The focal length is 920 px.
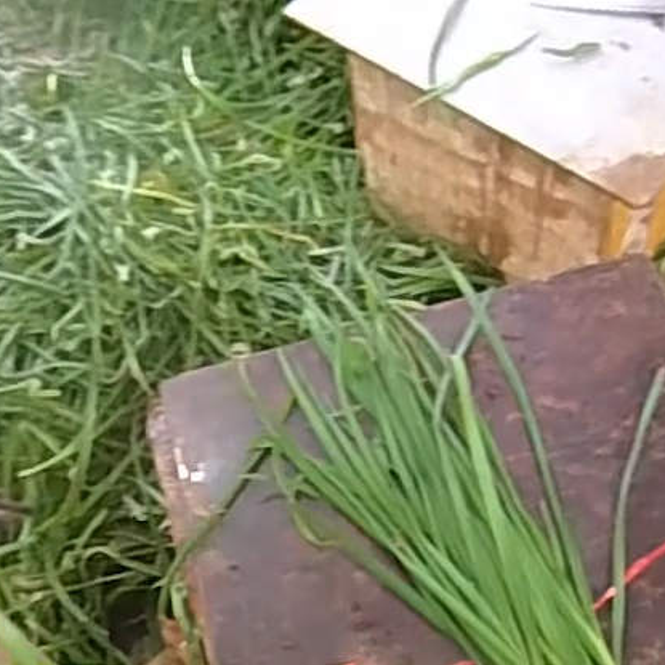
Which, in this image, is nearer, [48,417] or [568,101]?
[568,101]

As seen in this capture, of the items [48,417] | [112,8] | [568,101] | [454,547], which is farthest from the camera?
[112,8]

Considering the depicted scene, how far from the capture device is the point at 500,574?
633 mm

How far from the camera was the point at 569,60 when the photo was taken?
944 mm

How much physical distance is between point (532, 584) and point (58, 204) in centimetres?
79.6

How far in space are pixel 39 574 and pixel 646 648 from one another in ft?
2.04

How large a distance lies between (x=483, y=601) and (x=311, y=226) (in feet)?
2.22

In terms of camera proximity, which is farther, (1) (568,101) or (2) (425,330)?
(1) (568,101)

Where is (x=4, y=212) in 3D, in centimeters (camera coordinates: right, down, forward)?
(-39.5, -13.5, 122.4)

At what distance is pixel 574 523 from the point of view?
2.234 ft

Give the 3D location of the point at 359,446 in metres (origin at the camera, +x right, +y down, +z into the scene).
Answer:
(0.023, 0.093, 0.738)

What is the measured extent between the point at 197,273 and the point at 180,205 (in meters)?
0.10

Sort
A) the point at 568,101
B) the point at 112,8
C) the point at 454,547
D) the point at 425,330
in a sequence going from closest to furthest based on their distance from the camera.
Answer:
the point at 454,547 → the point at 425,330 → the point at 568,101 → the point at 112,8

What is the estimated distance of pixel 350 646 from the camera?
2.157ft

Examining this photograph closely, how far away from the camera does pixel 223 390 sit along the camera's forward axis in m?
0.79

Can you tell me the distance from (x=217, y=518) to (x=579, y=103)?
523 mm

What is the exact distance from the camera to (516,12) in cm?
99.0

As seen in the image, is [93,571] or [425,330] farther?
[93,571]

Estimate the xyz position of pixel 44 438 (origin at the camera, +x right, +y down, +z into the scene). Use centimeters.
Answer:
(-29.9, 11.7, 100.2)

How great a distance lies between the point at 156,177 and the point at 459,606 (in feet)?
2.49

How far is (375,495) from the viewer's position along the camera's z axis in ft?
2.33

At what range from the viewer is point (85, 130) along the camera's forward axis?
4.297 feet

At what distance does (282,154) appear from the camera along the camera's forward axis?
1304 mm
